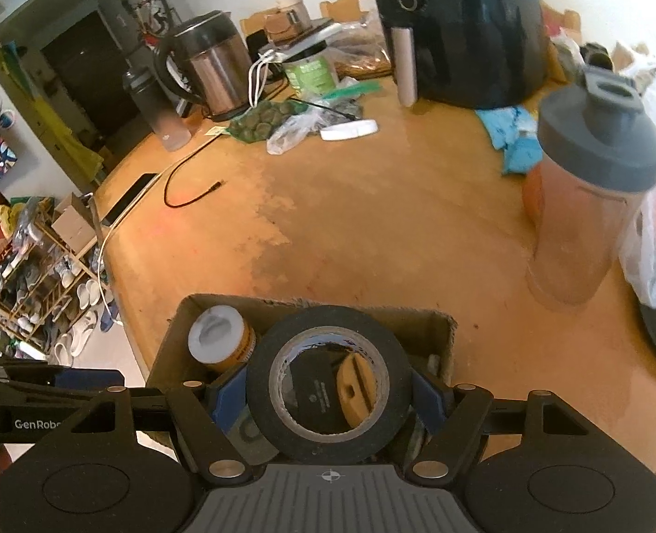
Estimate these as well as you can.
What depth would a depth sensor at the camera report for pixel (379, 411)? (Unit: millimeters) A rough figure will do. Answer in JSON.
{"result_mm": 118}
steel kettle visible? Answer in JSON.
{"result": true}
Could you work out the distance between the cardboard box located at (432, 328) and pixel (340, 122)? (Unit: millimeters) A rough figure will do. Answer in JSON.
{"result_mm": 425}
Find a grey lid and give the pixel. Answer in JSON.
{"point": [603, 146]}
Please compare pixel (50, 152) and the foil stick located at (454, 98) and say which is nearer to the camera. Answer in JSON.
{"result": null}
Is there a black air fryer in view? Answer in JSON.
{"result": true}
